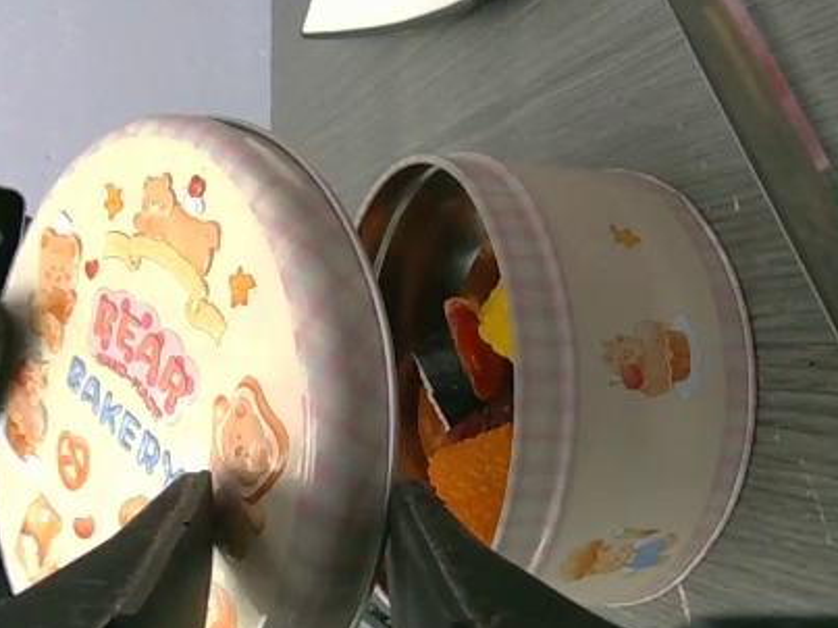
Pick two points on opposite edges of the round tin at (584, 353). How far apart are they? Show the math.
Physical size ≈ 12.1 cm
Edges: (480, 156), (695, 564)
Size in the image = √((695 - 480)² + (564 - 156)²) = 461 px
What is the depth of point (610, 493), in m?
0.191
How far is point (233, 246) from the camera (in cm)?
14.5
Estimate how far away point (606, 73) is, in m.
0.251
